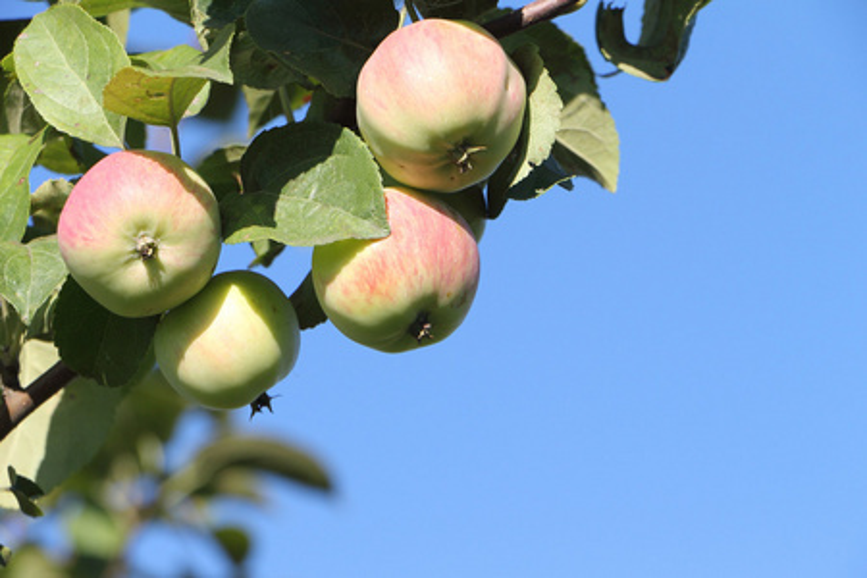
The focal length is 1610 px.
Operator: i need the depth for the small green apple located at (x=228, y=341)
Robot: 61.1 centimetres.
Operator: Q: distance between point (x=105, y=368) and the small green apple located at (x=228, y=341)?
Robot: 6.6 centimetres.
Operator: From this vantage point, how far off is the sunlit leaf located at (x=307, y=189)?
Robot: 60.5 centimetres.
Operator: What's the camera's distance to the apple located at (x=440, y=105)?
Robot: 59.3 centimetres.
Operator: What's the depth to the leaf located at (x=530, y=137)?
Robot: 62.8 centimetres.
